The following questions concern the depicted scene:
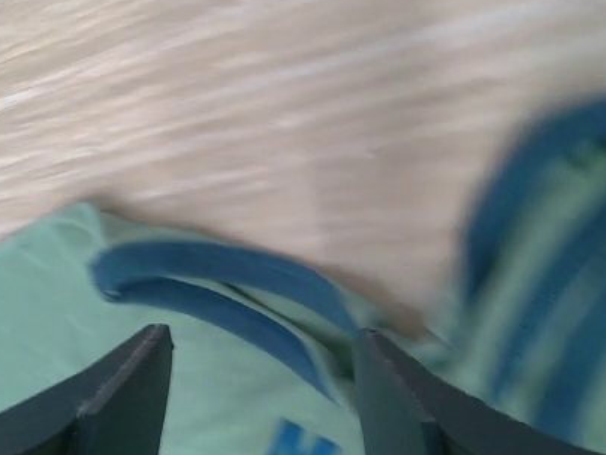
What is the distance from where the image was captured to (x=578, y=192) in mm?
203

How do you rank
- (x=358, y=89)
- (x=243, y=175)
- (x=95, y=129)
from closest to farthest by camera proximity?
1. (x=358, y=89)
2. (x=243, y=175)
3. (x=95, y=129)

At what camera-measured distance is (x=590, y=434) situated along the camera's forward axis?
0.717 feet

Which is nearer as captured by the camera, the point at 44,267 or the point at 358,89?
the point at 358,89

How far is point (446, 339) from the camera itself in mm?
232

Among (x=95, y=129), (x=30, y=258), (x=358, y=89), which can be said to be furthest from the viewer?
(x=30, y=258)

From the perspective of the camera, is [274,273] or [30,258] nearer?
[274,273]

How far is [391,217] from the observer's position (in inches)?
9.33

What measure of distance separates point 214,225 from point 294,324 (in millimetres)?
57

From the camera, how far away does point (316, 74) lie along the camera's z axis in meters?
0.240

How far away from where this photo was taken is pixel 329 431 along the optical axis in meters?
0.255

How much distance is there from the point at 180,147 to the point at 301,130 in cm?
5.9

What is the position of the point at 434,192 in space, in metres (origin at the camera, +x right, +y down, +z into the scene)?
(0.050, -0.013, 0.230)

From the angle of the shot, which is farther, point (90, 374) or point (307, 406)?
point (307, 406)

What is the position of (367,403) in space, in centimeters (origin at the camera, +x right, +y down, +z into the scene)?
(1.4, 3.9, 12.7)

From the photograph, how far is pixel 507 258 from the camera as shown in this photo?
21.5cm

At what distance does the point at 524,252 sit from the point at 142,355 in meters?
0.148

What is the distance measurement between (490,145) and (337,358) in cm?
10.4

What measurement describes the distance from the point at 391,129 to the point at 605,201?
8.0 centimetres

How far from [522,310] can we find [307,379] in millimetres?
93

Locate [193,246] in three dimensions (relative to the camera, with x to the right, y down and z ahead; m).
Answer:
(-0.050, 0.009, 0.264)

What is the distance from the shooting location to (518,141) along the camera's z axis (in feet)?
0.716

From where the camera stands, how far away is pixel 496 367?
21.8cm
